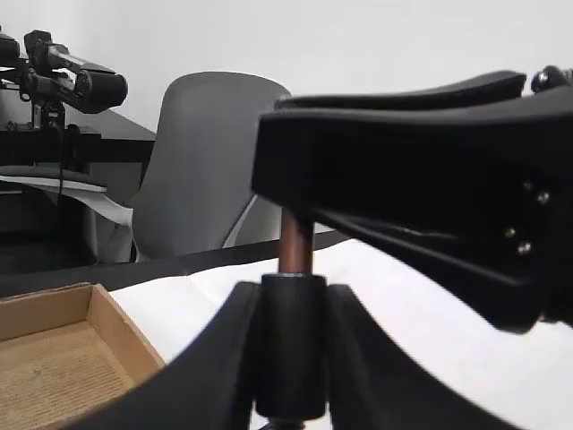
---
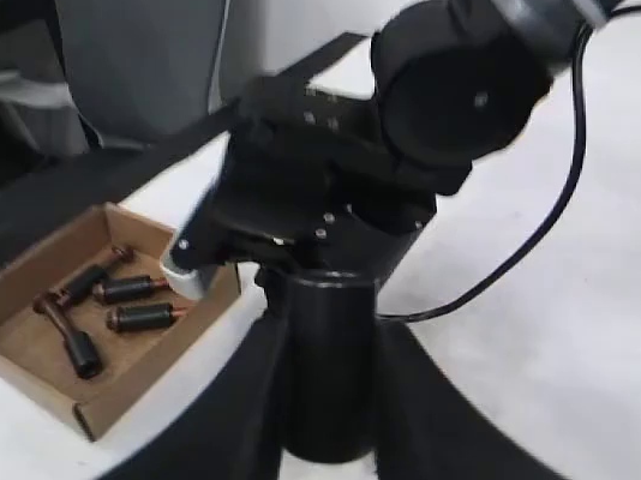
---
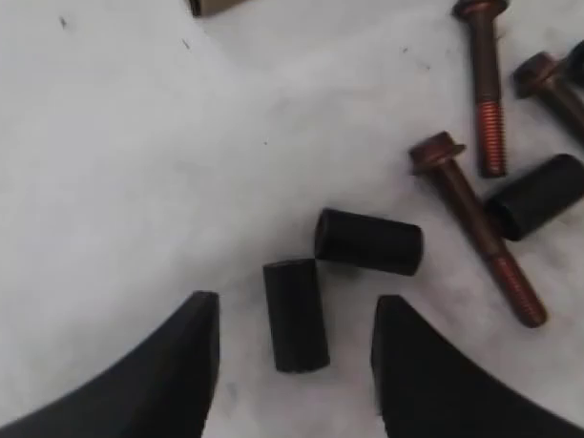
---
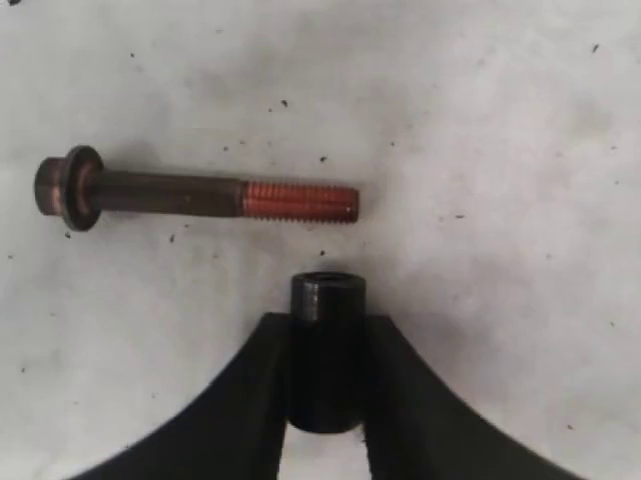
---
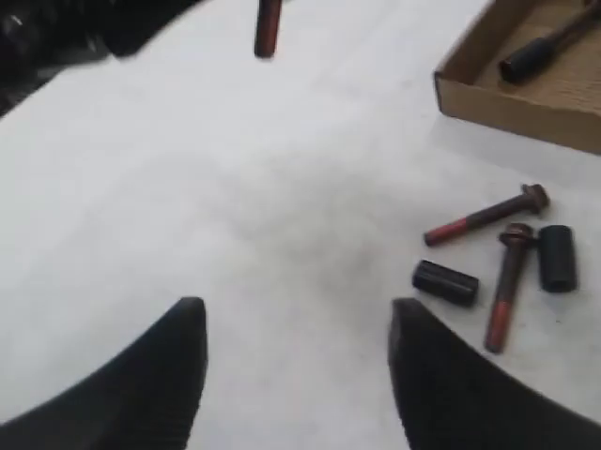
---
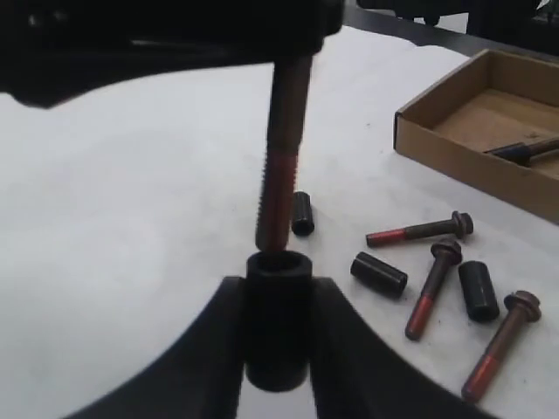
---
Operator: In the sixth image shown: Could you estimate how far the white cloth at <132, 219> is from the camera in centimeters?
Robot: 37.4 cm
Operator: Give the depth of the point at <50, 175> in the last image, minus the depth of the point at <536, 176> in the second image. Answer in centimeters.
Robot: -13.5 cm
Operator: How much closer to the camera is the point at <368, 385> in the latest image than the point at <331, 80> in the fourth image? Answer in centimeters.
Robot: 5.5 cm
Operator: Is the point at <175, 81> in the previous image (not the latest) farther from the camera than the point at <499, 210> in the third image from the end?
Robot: yes
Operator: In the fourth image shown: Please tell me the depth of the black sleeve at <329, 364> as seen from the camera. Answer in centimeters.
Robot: 10.8 cm
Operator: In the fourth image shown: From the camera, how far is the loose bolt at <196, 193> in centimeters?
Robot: 11.6 cm
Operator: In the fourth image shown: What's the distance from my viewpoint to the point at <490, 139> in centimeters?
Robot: 12.3 cm
